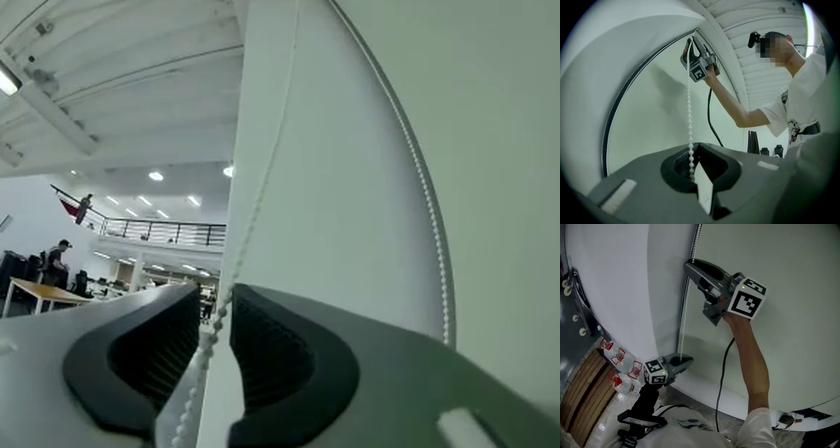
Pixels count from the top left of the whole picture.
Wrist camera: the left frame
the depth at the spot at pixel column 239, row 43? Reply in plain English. 37.5 inches, roughly.
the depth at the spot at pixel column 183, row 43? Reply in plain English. 34.9 inches, roughly.
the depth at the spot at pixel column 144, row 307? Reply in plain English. 2.8 inches, roughly.
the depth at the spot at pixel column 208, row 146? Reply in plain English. 60.8 inches, roughly.
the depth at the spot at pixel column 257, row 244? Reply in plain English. 8.6 inches, roughly.
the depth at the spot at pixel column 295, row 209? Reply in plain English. 8.9 inches, roughly.
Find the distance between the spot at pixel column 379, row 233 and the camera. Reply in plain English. The spot at pixel column 379, row 233 sits about 8.3 inches away.
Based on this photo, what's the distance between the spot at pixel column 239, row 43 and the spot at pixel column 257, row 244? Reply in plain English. It's about 49.4 inches.
